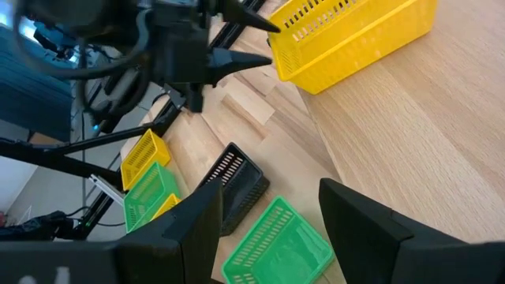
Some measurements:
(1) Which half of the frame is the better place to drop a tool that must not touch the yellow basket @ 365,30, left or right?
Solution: Left
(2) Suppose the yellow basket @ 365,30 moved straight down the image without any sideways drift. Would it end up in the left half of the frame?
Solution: No
